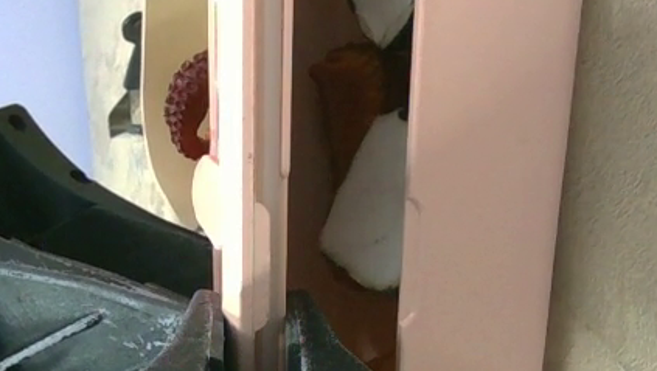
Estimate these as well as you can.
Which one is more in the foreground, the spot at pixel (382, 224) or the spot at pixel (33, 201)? The spot at pixel (382, 224)
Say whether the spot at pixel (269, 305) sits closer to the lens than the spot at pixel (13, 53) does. Yep
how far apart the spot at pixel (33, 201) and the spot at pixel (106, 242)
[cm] 3.2 cm
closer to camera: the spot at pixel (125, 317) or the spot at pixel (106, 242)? The spot at pixel (125, 317)
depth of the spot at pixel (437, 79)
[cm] 12.6 cm
